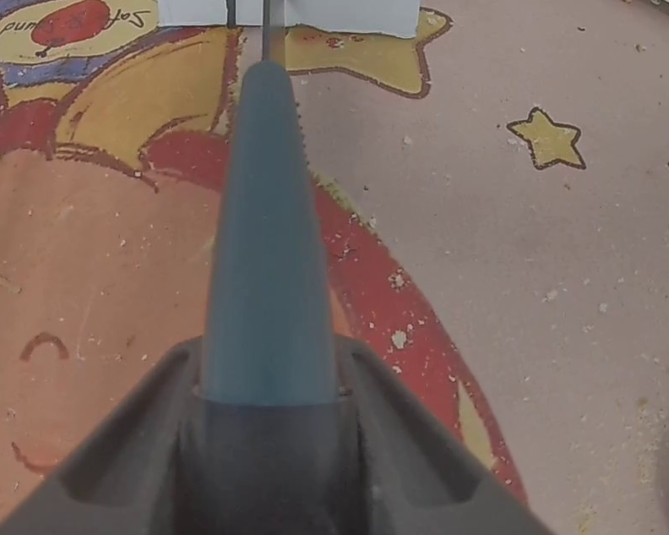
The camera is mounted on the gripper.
Input: Estimate depth: point (408, 291).
Output: 12.6 cm
Input: How far off is point (635, 7) from whoever took this picture?
Output: 20.2 cm
Input: How far are point (557, 278) and point (479, 84) from each other?
Output: 8.2 cm
Input: Pick the farther one: point (557, 278) or point (608, 2).
Output: point (608, 2)
Input: how far apart point (160, 408) and point (608, 2)
Output: 28.3 cm
Input: What depth would a depth sensor at the camera report for point (144, 298)?
Output: 11.7 cm
